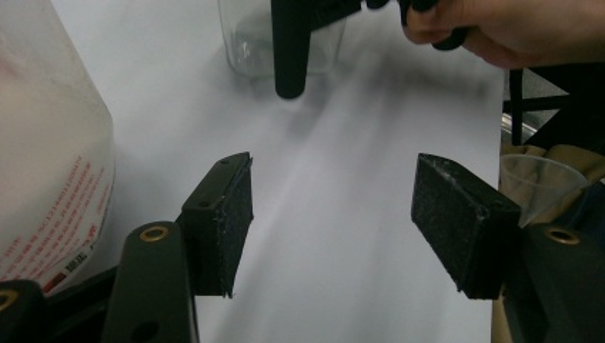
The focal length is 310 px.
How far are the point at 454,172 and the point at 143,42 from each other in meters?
0.21

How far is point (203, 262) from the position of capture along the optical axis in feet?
0.24

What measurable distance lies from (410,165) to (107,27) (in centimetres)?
22.8

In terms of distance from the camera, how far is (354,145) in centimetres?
21.8

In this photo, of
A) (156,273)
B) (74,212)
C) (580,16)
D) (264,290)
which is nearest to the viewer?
(156,273)

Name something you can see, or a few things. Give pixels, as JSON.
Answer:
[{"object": "clear plastic funnel", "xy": [532, 187]}]

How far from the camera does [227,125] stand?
0.650ft

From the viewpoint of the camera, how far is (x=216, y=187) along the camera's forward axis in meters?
0.08

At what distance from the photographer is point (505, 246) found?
74mm

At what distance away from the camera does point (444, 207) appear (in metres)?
0.09

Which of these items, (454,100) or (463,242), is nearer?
(463,242)

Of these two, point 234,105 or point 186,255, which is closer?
point 186,255

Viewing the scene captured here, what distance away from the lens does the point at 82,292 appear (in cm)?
6.1

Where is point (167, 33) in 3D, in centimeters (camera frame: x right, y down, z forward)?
(-9.5, -9.7, 21.7)

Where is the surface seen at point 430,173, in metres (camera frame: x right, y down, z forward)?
(0.040, 0.001, 0.097)

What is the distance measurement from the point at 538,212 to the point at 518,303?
243 mm

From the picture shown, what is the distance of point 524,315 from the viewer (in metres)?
0.06

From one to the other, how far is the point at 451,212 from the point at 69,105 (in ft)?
0.40
